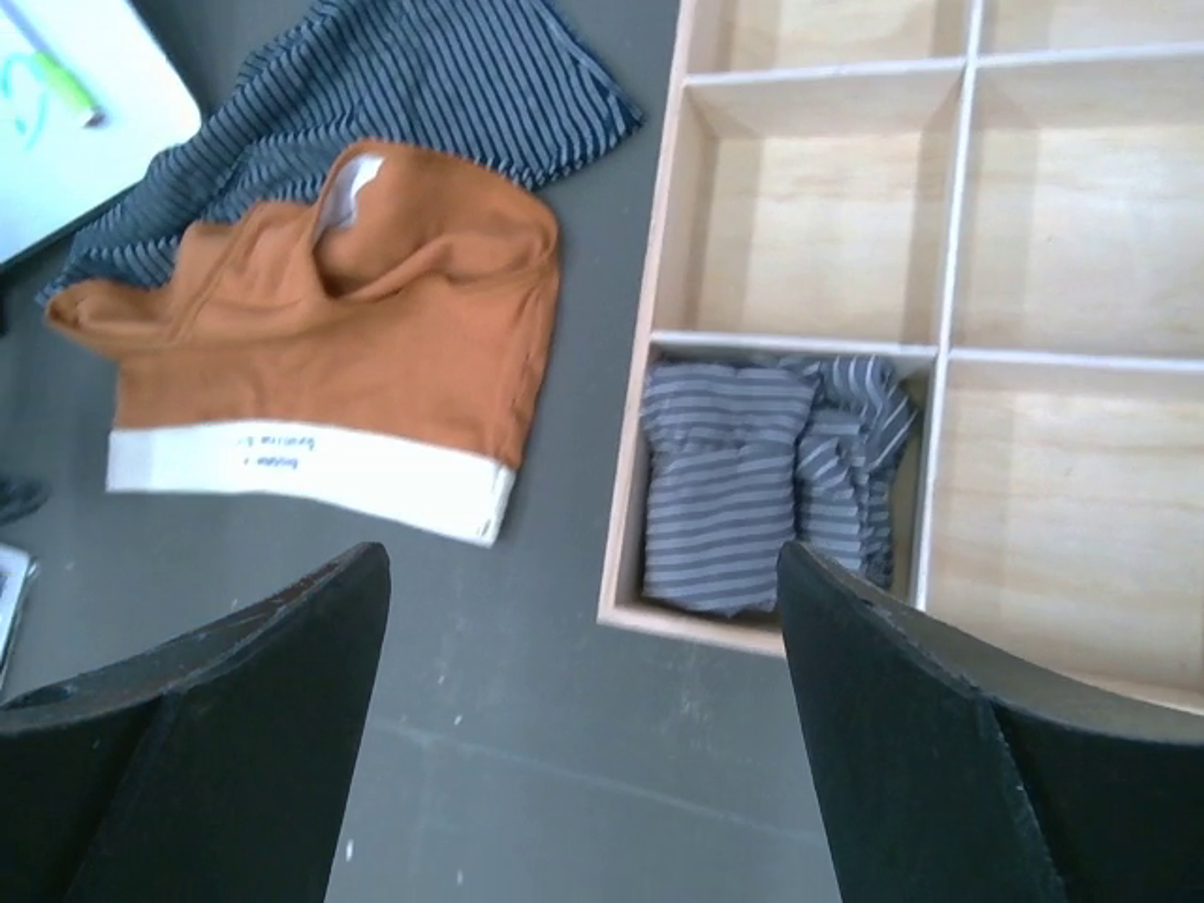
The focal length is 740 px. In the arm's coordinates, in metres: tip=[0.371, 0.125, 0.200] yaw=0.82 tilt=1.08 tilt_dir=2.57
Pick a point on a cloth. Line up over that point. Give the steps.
Cloth: pixel (341, 348)
Where the gripper would land: (702, 573)
Offset right in the picture: about -0.199 m
Offset up in the picture: about 0.121 m
Picture right, in the arm's axes = (cos(yaw), sin(yaw)) = (cos(0.82), sin(0.82)) = (0.682, 0.731)
Picture up, in the arm's axes = (-sin(yaw), cos(yaw)) = (-0.731, 0.682)
Move = offset right * picture right + offset up * picture up = -0.199 * (0.682, 0.731) + 0.121 * (-0.731, 0.682) = (-0.224, -0.063) m
Target = tip + move = (0.371, 0.125) + (-0.224, -0.063) = (0.147, 0.062) m
Distance to move = sqrt((-0.224)^2 + (-0.063)^2) = 0.233 m
Lined up before moving (within 0.02 m)? 0.233 >= 0.02, so no
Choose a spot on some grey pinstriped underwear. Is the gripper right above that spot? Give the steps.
Grey pinstriped underwear: pixel (772, 456)
Where the gripper would land: (702, 573)
Offset right in the picture: about 0.028 m
Offset up in the picture: about 0.042 m
Picture right, in the arm's axes = (cos(yaw), sin(yaw)) = (cos(0.82), sin(0.82)) = (0.682, 0.731)
Picture up, in the arm's axes = (-sin(yaw), cos(yaw)) = (-0.731, 0.682)
Move = offset right * picture right + offset up * picture up = 0.028 * (0.682, 0.731) + 0.042 * (-0.731, 0.682) = (-0.012, 0.049) m
Target = tip + move = (0.371, 0.125) + (-0.012, 0.049) = (0.359, 0.174) m
Distance to move = sqrt((-0.012)^2 + 0.049^2) = 0.050 m
Lined up (within 0.02 m)? 0.050 >= 0.02, so no
